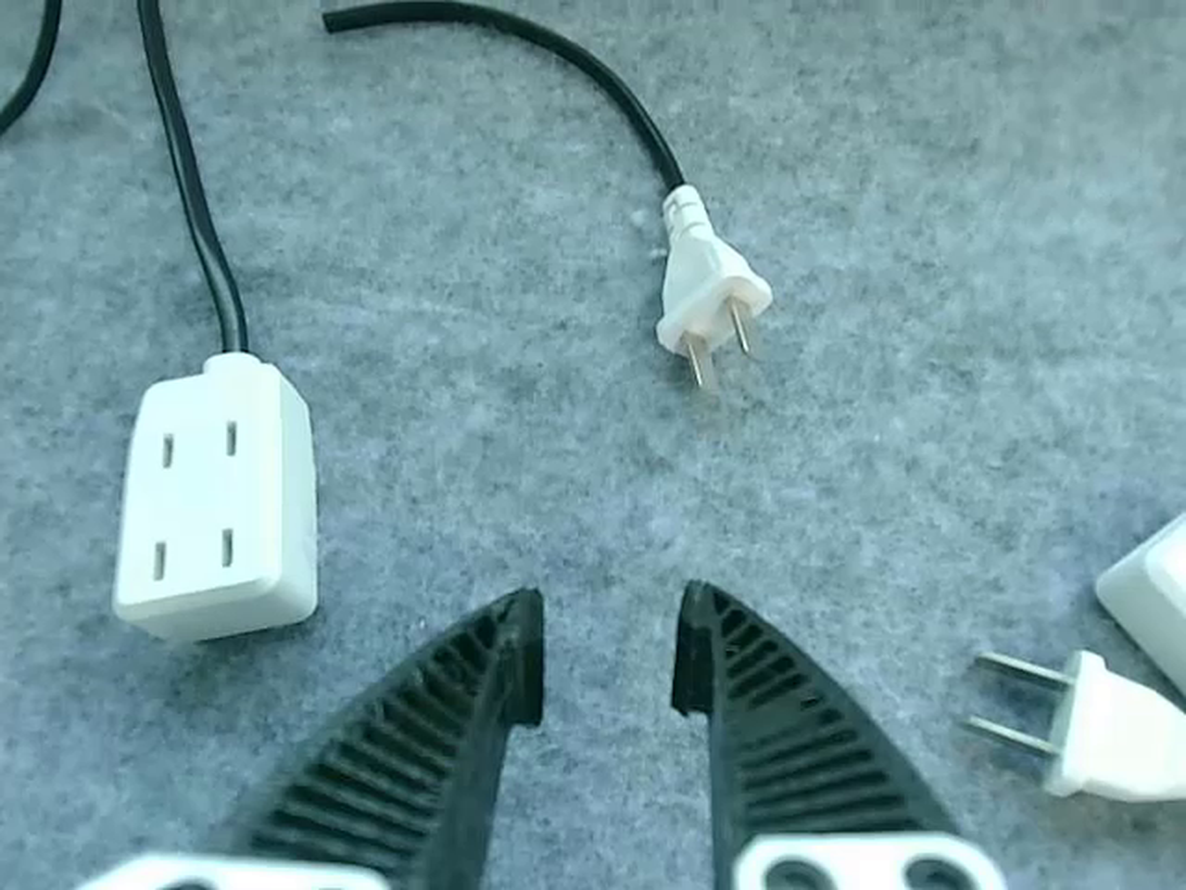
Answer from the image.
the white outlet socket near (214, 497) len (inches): 2.2
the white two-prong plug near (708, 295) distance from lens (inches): 6.7
